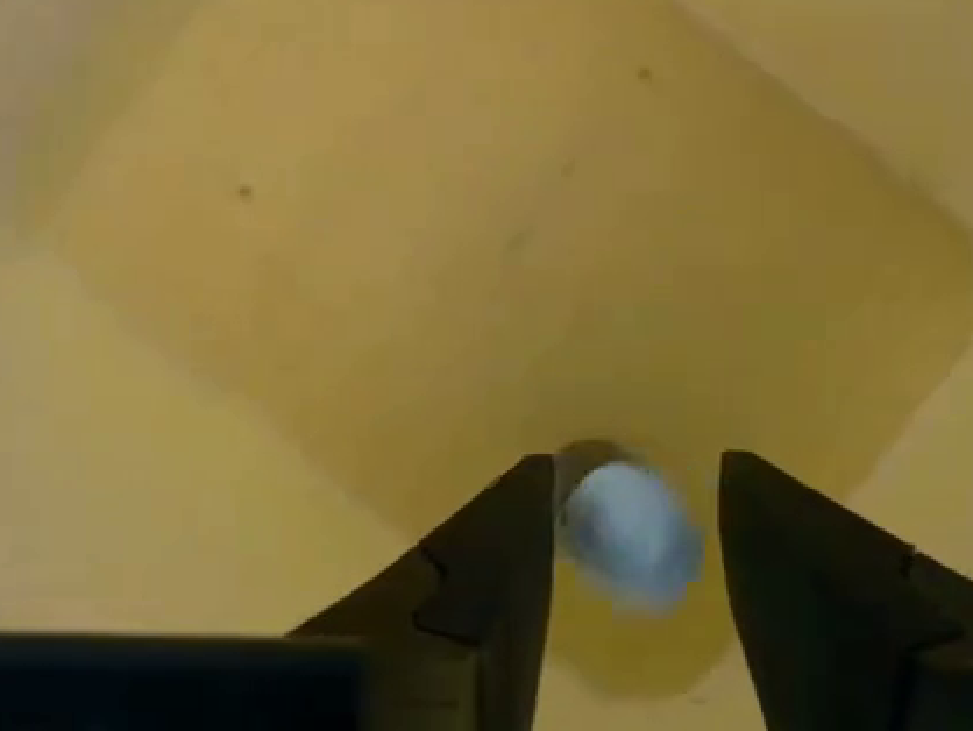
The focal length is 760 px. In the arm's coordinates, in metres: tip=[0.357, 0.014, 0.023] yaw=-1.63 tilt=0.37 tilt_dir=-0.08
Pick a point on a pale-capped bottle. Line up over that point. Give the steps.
Pale-capped bottle: at (629, 527)
Spot straight below the gripper: (606, 477)
Gap right in the picture ≈ 0.003 m
Gap up in the picture ≈ -0.008 m
Picture right, in the arm's axes = (cos(yaw), sin(yaw)) = (cos(-1.63), sin(-1.63)) = (-0.059, -0.998)
Picture up, in the arm's axes = (-sin(yaw), cos(yaw)) = (0.998, -0.059)
Move = gap right × picture right + gap up × picture up = 0.003 × (-0.059, -0.998) + (-0.008) × (0.998, -0.059) = (-0.008, -0.003) m
New position = tip + move = (0.357, 0.014) + (-0.008, -0.003) = (0.349, 0.011) m
Length of the move = √((-0.008)² + (-0.003)²) = 0.009 m
Lined up before the move (within 0.02 m)? 0.009 < 0.02, so yes
